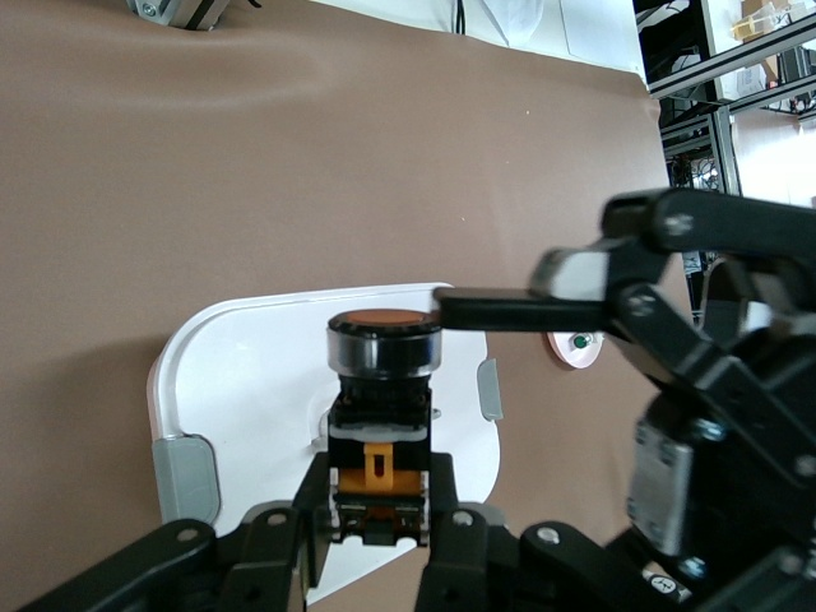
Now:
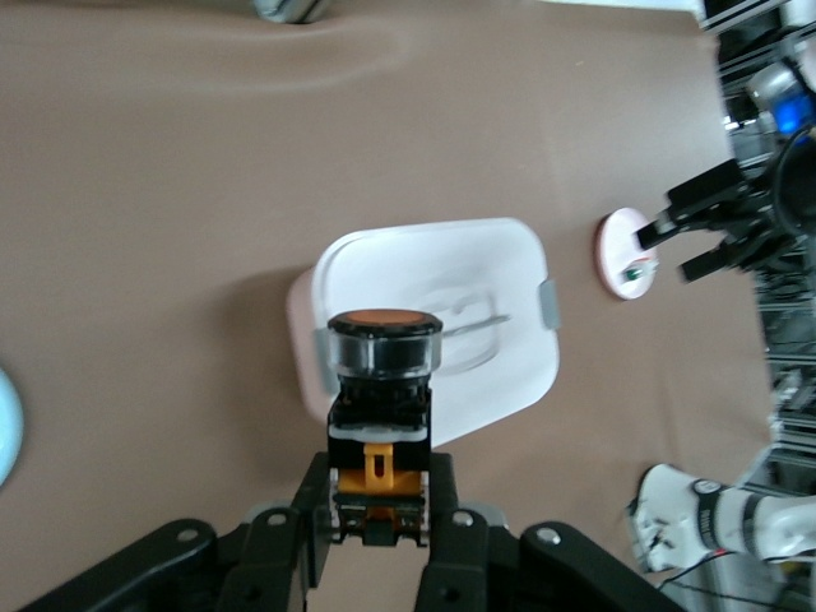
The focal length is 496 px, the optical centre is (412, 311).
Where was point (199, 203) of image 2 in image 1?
[20, 246]
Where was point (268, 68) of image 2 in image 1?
[143, 78]
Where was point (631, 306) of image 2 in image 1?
[580, 377]
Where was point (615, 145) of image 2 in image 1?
[563, 201]
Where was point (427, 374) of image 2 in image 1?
moved
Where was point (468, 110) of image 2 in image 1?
[403, 151]
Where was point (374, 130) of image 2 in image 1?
[285, 166]
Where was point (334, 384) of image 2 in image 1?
hidden
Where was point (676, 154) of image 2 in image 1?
hidden
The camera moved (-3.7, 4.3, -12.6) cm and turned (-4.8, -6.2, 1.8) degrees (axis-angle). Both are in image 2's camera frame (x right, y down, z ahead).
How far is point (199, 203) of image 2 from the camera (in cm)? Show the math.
In image 1: (20, 246)
Lens distortion: small
Corrected for the turn = (20, 246) rotated by (4.8, 6.2, -1.8) degrees = (94, 220)
Disparity in x = 94 - 199 = -105 px
Pixels from centre = 94 - 412 = -318 px
Depth = (focal length * move right - pixels from centre * move ahead) / disparity = (496 * (-3.7) - (-318) * (-12.6)) / (-105) = (-1835.2 - 4006.8) / (-105) = -5842 / (-105) = 55.6 cm
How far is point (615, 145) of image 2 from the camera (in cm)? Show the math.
In image 1: (563, 201)
Lens distortion: small
Corrected for the turn = (563, 201) rotated by (4.8, 6.2, -1.8) degrees = (624, 145)
Disparity in x = 624 - 615 = 9 px, too small to triangulate
Depth by eye ~ 101.0 cm
